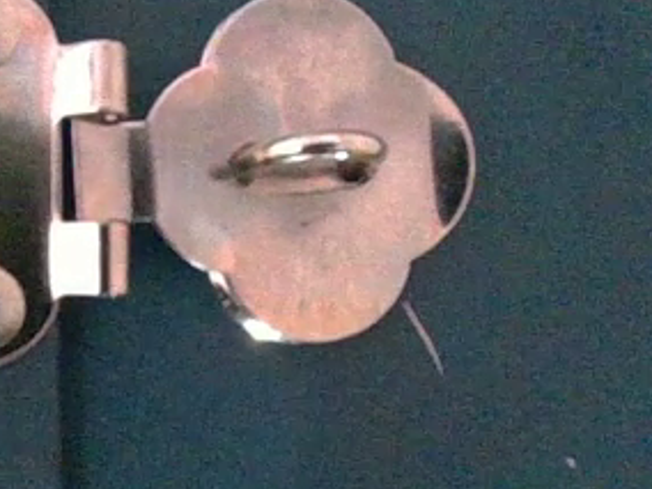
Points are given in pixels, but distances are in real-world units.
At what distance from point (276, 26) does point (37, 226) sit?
2.2cm

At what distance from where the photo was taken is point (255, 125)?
63 mm

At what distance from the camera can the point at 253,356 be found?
2.60 inches

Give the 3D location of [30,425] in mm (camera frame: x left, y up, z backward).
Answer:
(20, -13, -60)

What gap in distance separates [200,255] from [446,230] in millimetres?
18

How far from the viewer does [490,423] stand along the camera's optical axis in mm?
70

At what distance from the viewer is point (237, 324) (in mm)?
66

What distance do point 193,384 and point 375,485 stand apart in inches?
0.61

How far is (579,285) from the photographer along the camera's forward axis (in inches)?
2.86

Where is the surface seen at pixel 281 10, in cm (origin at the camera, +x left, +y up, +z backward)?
(0.3, 1.7, -6.4)

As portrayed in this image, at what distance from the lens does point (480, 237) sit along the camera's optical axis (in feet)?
0.232

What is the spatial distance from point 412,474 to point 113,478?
2.2 cm

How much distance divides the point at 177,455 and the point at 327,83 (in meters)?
0.029

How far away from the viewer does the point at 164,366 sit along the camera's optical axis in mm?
64

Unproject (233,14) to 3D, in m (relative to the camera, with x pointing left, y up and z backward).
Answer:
(0.007, 0.016, -0.064)

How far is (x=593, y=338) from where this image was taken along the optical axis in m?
0.073

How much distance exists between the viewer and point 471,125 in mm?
71
